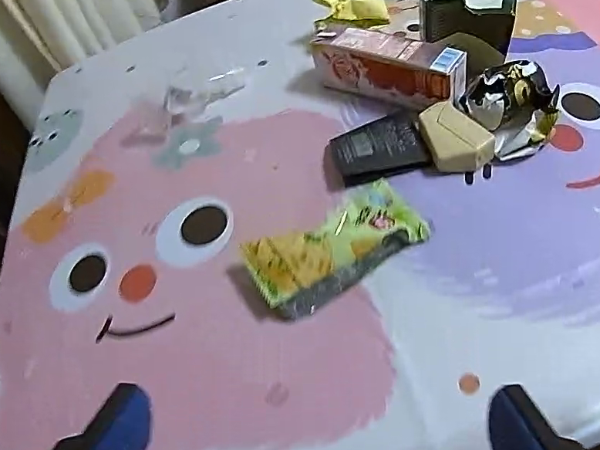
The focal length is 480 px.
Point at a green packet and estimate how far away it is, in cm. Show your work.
Pixel: (335, 254)
Edges: (257, 288), (416, 212)
Apparent size = √((416 − 257)² + (288 − 212)²) = 176 px
Actual size ≈ 12.2 cm
Depth = focal length × actual size / apparent size = 480 × 12.2 / 176 = 33.3 cm
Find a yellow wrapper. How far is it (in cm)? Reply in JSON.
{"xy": [354, 6], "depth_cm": 44.8}
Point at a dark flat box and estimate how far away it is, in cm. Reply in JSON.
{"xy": [372, 147], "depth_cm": 35.6}
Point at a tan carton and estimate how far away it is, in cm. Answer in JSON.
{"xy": [454, 134], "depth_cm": 33.6}
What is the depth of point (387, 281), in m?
0.31
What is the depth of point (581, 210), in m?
0.31
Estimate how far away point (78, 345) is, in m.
0.34
